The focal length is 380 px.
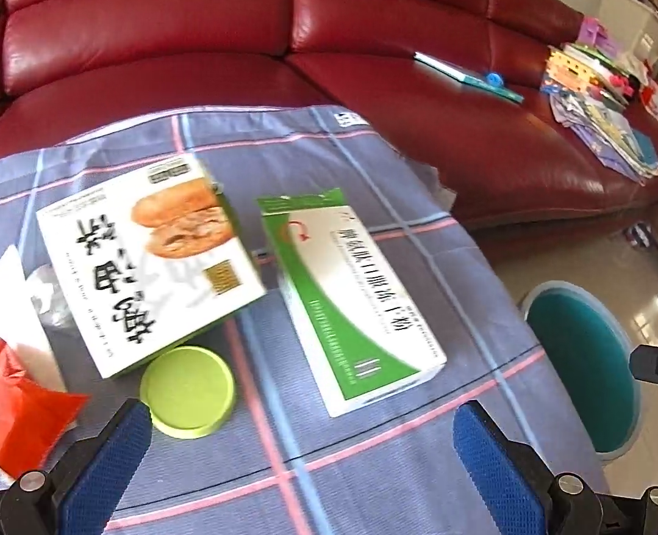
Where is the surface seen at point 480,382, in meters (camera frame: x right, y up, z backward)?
(0.112, -0.081, -0.249)

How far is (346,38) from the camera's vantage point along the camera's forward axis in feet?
2.82

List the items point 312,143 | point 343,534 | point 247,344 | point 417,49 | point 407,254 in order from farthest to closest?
point 417,49, point 312,143, point 407,254, point 247,344, point 343,534

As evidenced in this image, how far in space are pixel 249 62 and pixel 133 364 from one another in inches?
30.22

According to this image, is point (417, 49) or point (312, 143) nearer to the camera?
point (312, 143)

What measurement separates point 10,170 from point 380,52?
0.93 m

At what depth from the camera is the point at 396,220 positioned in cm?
34.3

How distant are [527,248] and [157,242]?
36.36 inches

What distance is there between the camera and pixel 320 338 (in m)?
0.21

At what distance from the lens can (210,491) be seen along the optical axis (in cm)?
16.9

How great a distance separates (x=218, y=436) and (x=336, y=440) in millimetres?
69

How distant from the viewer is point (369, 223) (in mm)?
332

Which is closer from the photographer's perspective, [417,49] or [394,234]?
[394,234]

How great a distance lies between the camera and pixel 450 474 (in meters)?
0.20

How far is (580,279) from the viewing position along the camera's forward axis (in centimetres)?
115.7

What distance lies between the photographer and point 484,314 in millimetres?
291

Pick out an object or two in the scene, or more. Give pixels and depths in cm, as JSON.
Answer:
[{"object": "green lid", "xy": [189, 391], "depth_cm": 19.5}]

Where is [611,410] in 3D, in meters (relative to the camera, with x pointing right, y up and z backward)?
(0.394, -0.181, -0.376)
